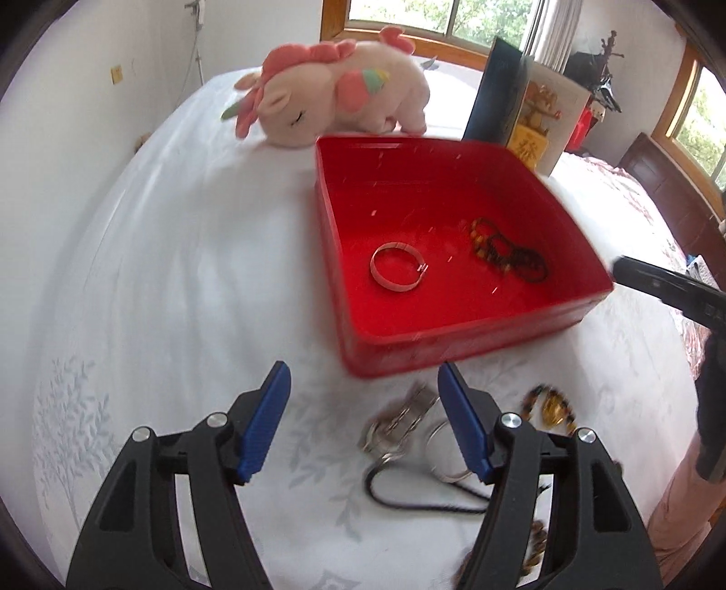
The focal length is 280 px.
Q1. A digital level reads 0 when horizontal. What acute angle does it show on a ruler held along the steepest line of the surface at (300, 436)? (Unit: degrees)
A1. 0

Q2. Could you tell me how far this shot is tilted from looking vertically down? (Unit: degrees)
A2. 33

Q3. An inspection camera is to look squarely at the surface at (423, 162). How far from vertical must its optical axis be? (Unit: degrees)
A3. 86

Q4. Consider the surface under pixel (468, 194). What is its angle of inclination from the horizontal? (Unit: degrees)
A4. 2

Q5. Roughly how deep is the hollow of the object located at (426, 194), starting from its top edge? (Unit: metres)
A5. 0.066

